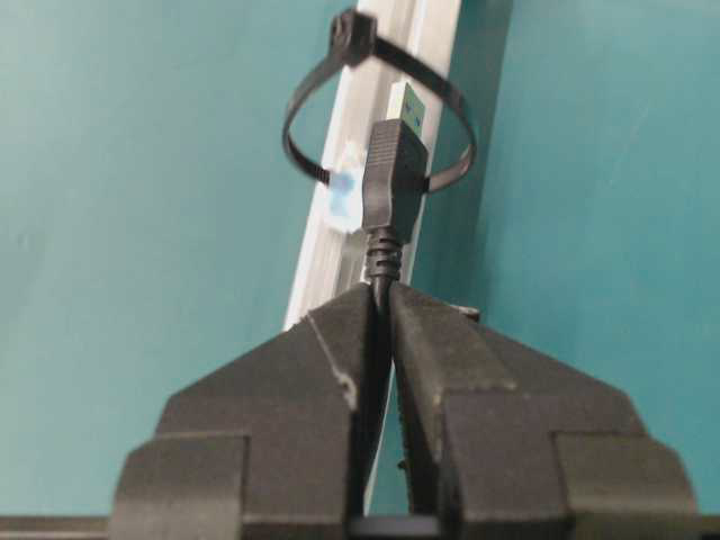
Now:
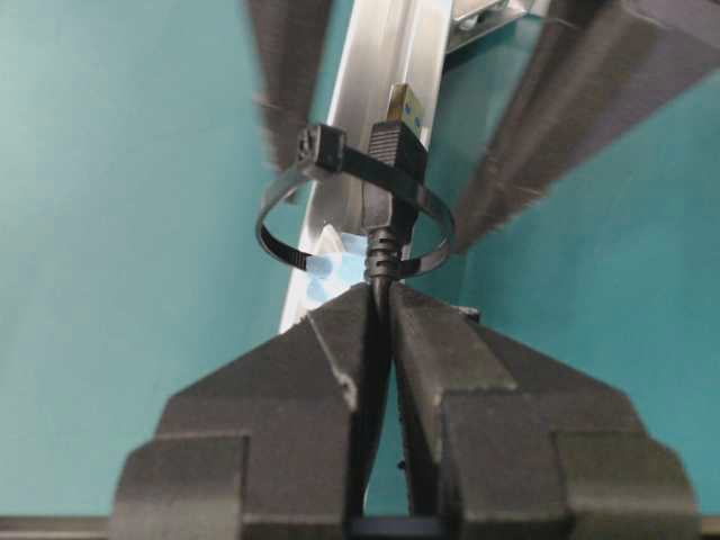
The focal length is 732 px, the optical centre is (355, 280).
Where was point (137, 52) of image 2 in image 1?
out of view
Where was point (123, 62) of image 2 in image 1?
out of view
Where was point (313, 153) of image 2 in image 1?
[345, 37]
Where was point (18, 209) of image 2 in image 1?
[44, 136]
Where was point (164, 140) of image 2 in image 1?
[186, 70]
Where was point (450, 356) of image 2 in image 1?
on the gripper
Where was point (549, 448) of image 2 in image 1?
on the gripper
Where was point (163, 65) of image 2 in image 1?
out of view
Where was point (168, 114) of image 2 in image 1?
[189, 45]
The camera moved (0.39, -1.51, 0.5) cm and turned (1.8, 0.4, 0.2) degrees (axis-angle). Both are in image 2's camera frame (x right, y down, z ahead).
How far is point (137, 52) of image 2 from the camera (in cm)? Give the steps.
Same point in image 1: out of view, so can't triangulate
Depth by eye ~ 23.6 cm
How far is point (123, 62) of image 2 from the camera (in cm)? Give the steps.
Same point in image 1: out of view, so can't triangulate
Depth by eye ~ 23.4 cm
